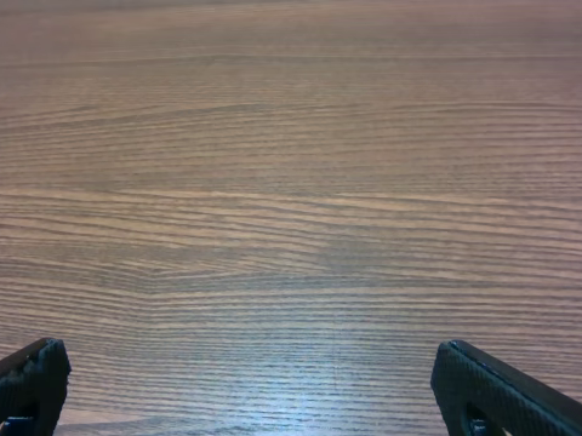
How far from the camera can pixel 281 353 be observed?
0.222 meters

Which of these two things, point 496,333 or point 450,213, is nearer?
point 496,333

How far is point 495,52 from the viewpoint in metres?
0.444

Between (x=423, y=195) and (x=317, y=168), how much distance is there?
0.083m

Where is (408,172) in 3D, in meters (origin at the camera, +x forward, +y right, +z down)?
(0.319, 0.090, -0.036)

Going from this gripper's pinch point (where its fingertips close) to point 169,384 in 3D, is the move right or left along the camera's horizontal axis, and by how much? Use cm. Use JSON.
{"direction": "left", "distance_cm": 5.6}

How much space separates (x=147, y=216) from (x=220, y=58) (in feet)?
0.796

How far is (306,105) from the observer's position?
380 millimetres

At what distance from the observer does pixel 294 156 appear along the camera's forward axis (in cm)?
33.1

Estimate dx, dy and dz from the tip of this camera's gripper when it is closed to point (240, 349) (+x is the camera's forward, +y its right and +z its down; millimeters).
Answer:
(128, -19, 41)

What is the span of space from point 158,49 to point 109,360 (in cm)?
38.5

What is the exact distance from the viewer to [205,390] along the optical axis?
0.680ft

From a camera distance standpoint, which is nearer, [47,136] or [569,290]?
[569,290]

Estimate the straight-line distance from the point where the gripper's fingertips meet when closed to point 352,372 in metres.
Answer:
0.138

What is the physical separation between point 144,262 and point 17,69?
35.6cm

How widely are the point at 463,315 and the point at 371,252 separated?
2.55 inches

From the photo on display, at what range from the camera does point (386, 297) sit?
247 millimetres

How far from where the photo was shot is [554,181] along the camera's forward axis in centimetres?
31.4

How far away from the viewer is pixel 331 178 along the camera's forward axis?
0.314m

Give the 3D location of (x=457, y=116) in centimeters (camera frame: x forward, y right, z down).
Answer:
(36.7, 14.7, -9.1)

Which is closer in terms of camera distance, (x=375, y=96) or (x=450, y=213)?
(x=450, y=213)

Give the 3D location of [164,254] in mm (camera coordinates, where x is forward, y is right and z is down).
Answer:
(264, -88, 26)

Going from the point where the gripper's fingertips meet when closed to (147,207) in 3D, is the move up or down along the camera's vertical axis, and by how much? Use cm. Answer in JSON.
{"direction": "up", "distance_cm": 4.2}

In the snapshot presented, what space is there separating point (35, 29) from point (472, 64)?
0.560m

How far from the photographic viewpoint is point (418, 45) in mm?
457

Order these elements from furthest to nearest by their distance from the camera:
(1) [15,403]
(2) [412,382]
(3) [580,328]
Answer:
(3) [580,328] > (2) [412,382] > (1) [15,403]

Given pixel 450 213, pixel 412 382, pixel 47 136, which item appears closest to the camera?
pixel 412 382
